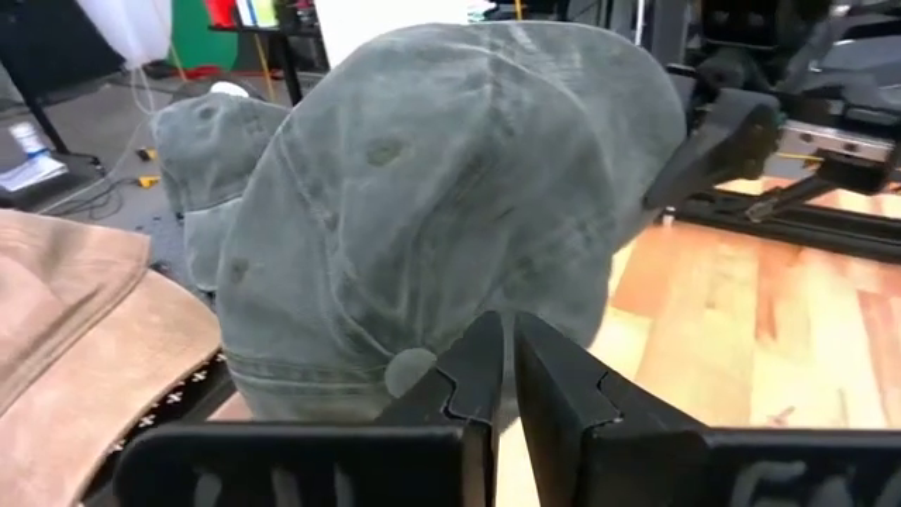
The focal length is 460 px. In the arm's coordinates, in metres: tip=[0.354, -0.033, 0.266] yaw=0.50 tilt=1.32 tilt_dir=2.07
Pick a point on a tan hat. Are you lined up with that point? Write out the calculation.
Tan hat: pixel (107, 331)
Spot straight below the gripper: below the picture
Offset right in the picture ≈ -0.208 m
Offset up in the picture ≈ 0.108 m
Picture right, in the arm's axes = (cos(yaw), sin(yaw)) = (cos(0.50), sin(0.50)) = (0.878, 0.479)
Picture up, in the arm's axes = (-sin(yaw), cos(yaw)) = (-0.479, 0.878)
Move = offset right * picture right + offset up * picture up = -0.208 * (0.878, 0.479) + 0.108 * (-0.479, 0.878) = (-0.234, -0.005) m
New position = tip + move = (0.354, -0.033) + (-0.234, -0.005) = (0.120, -0.038) m
Distance to move = sqrt((-0.234)^2 + (-0.005)^2) = 0.234 m
Lined up (within 0.02 m)? 0.234 >= 0.02, so no
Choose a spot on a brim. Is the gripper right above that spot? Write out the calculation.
Brim: pixel (151, 342)
Spot straight below the gripper: below the picture
Offset right in the picture ≈ -0.178 m
Offset up in the picture ≈ 0.101 m
Picture right, in the arm's axes = (cos(yaw), sin(yaw)) = (cos(0.50), sin(0.50)) = (0.878, 0.479)
Picture up, in the arm's axes = (-sin(yaw), cos(yaw)) = (-0.479, 0.878)
Move = offset right * picture right + offset up * picture up = -0.178 * (0.878, 0.479) + 0.101 * (-0.479, 0.878) = (-0.205, 0.003) m
New position = tip + move = (0.354, -0.033) + (-0.205, 0.003) = (0.149, -0.030) m
Distance to move = sqrt((-0.205)^2 + 0.003^2) = 0.205 m
Lined up (within 0.02 m)? 0.205 >= 0.02, so no
